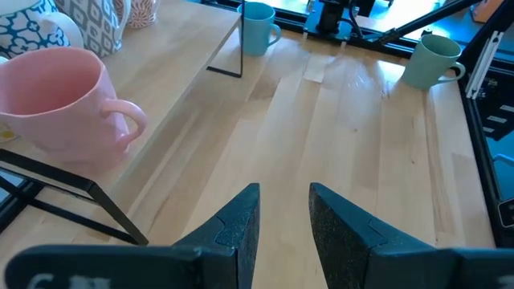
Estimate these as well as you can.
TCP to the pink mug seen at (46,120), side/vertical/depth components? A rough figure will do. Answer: 0.17 m left, 0.01 m up and 0.09 m forward.
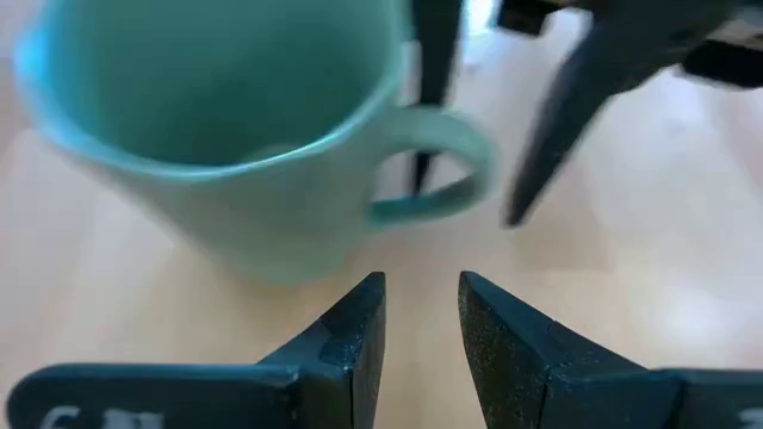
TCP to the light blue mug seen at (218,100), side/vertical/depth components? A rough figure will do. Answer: 0.07 m left, 0.05 m up and 0.06 m forward.
